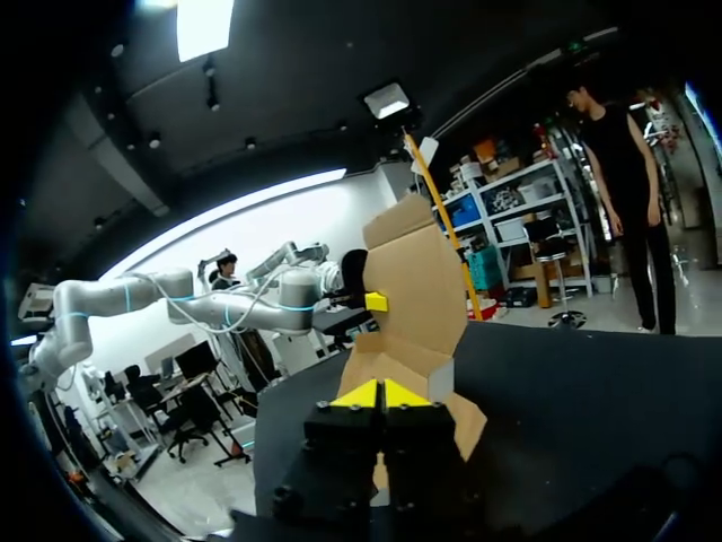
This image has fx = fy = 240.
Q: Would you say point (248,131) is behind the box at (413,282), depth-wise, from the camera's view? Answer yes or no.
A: yes
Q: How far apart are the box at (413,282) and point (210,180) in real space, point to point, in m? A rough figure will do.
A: ~3.83 m
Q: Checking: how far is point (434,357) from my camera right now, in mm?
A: ~266 mm
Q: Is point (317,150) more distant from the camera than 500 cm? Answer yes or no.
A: no
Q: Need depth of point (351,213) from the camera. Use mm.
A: ~3581 mm
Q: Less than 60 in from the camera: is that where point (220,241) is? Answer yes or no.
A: no
